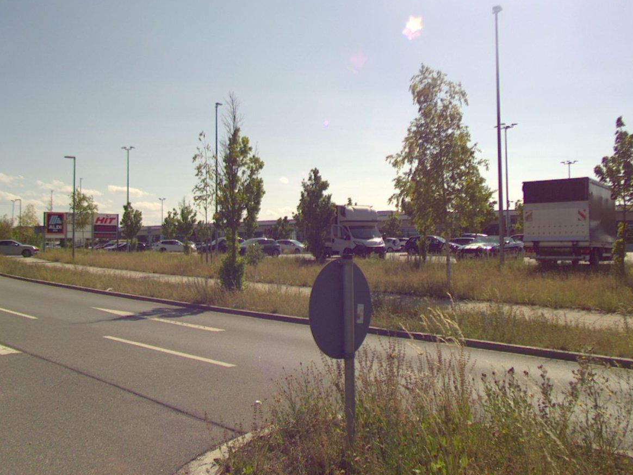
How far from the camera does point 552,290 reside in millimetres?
14062

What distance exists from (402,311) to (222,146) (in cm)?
629

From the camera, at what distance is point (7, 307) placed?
12264 mm

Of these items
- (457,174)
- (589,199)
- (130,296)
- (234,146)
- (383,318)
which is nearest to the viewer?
(383,318)

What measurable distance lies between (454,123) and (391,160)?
7.57 feet

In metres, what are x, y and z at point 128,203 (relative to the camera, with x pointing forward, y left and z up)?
(50.18, 17.90, 3.14)

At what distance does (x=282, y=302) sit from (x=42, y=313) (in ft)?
17.3

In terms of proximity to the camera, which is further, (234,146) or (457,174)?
(457,174)

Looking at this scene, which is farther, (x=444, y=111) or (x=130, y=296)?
(x=444, y=111)

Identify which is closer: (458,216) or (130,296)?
(130,296)

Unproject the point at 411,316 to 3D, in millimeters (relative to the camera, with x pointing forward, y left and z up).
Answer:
(12116, -2055, -1666)

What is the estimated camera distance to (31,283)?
2087 centimetres

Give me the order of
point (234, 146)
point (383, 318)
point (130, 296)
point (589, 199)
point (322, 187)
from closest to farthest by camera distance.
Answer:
point (383, 318)
point (234, 146)
point (130, 296)
point (589, 199)
point (322, 187)

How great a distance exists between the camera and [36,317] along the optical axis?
10.8 meters

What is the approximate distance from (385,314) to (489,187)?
724cm

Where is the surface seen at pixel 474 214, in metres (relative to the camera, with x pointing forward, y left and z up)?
(17.08, -4.80, 0.69)

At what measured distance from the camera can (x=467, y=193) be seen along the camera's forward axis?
1732 centimetres

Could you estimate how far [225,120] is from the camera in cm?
1452

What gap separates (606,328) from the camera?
10237 millimetres

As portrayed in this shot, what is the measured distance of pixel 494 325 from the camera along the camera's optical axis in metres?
10.8

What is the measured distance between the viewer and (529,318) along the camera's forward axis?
11.1m

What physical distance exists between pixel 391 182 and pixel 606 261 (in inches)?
357

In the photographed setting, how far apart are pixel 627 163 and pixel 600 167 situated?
2.81 feet
